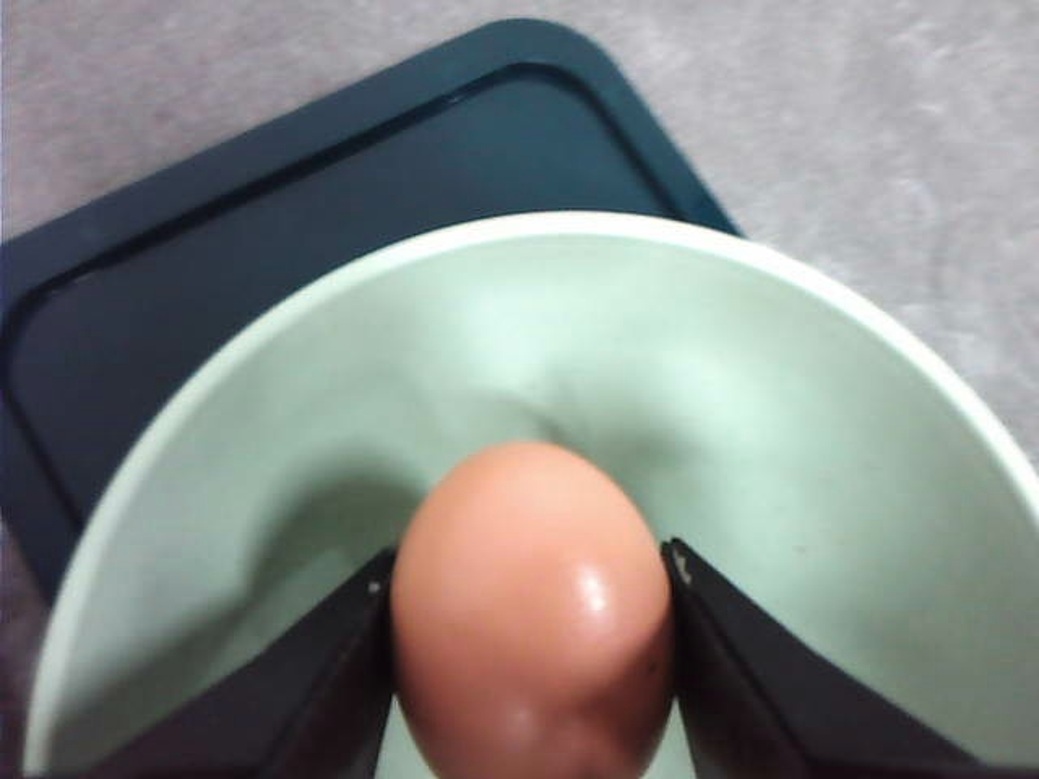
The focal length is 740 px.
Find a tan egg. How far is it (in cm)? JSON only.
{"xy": [531, 591], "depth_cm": 9.5}
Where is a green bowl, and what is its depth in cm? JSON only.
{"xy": [781, 429], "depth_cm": 13.5}
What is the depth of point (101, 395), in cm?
15.2
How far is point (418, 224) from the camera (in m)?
0.173
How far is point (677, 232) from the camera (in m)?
0.117
